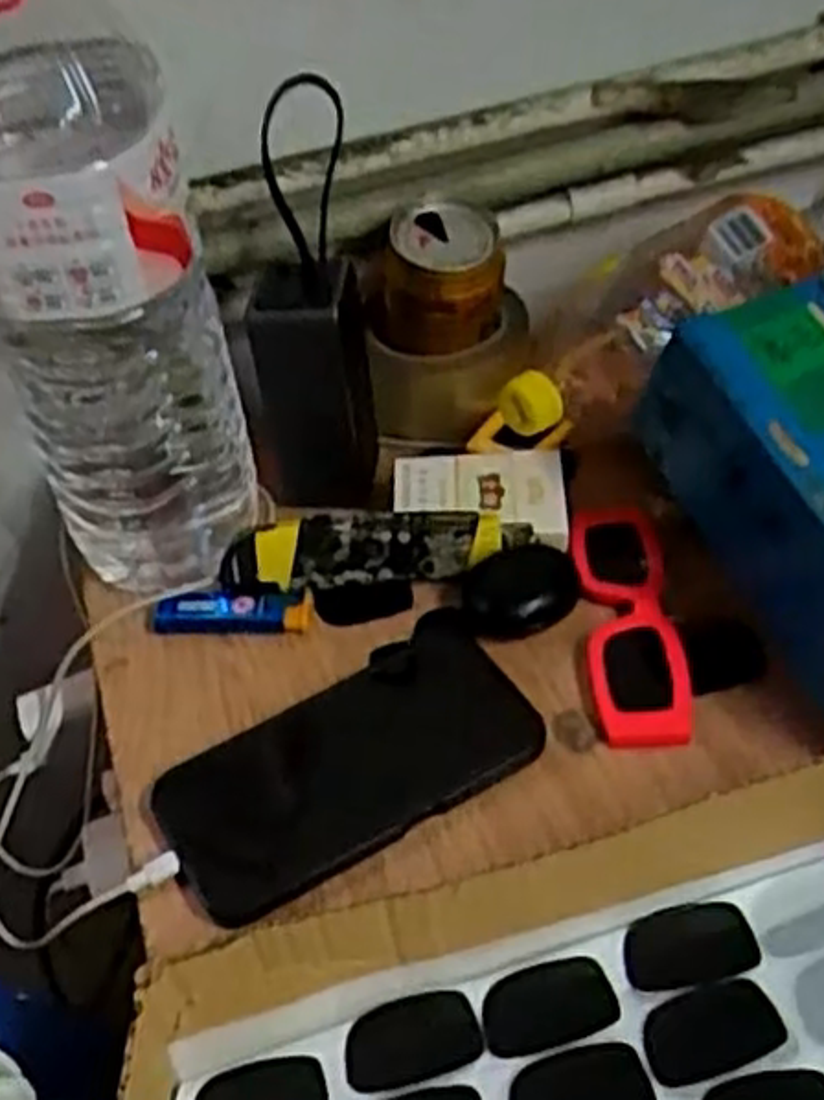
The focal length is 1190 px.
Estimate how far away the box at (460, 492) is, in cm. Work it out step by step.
Edges: (393, 494), (567, 501)
True size across the line of sight ≈ 9.1 cm
Apparent size = √((567 − 393)² + (501 − 494)²) = 174 px
Depth = focal length × true size ÷ apparent size = 1190 × 9.1 ÷ 174 = 62.2 cm
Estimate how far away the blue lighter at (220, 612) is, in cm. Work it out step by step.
Edges: (150, 612), (311, 612)
True size across the line of sight ≈ 8.1 cm
Apparent size = 311 − 150 = 161 px
Depth = focal length × true size ÷ apparent size = 1190 × 8.1 ÷ 161 = 59.9 cm
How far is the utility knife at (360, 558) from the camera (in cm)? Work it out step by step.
Edges: (222, 560), (536, 535)
True size across the line of sight ≈ 15.9 cm
Apparent size = √((536 − 222)² + (560 − 535)²) = 315 px
Depth = focal length × true size ÷ apparent size = 1190 × 15.9 ÷ 315 = 60.1 cm
